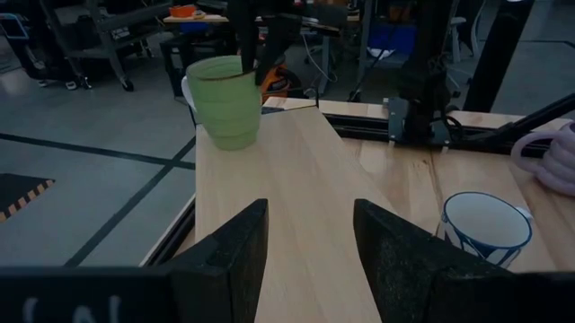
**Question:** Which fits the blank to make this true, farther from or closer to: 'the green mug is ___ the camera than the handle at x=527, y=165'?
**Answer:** closer to

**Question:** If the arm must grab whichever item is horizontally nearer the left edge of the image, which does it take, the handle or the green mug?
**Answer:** the green mug

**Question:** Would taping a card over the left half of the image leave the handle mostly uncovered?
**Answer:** yes

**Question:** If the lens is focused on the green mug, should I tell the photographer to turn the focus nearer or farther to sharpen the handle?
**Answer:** farther

